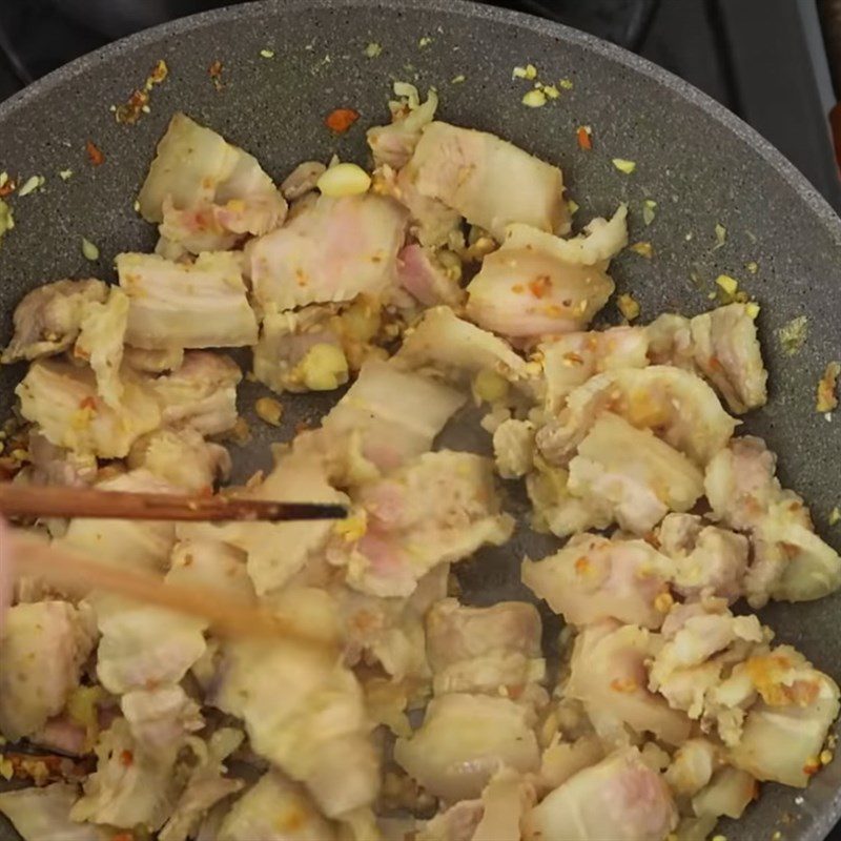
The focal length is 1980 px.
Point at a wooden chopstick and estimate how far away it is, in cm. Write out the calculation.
Location: (151, 589)
Endpoints: (0, 548), (331, 642)
Apparent size = √((331 − 0)² + (642 − 548)²) = 344 px
True size ≈ 9.7 cm
Depth = focal length × true size / apparent size = 1980 × 9.7 / 344 = 55.8 cm
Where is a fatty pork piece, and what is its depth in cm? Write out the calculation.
Location: (642, 409)
Endpoints: (541, 428), (737, 422)
Apparent size = √((737 − 541)² + (428 − 422)²) = 196 px
True size ≈ 6.2 cm
Depth = focal length × true size / apparent size = 1980 × 6.2 / 196 = 62.6 cm
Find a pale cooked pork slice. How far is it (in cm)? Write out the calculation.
Location: (330, 252)
Endpoints: (252, 282), (406, 221)
Apparent size = √((406 − 252)² + (282 − 221)²) = 166 px
True size ≈ 5.4 cm
Depth = focal length × true size / apparent size = 1980 × 5.4 / 166 = 64.4 cm
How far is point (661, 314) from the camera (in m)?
0.65
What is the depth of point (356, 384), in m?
0.65
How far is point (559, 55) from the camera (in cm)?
61.8
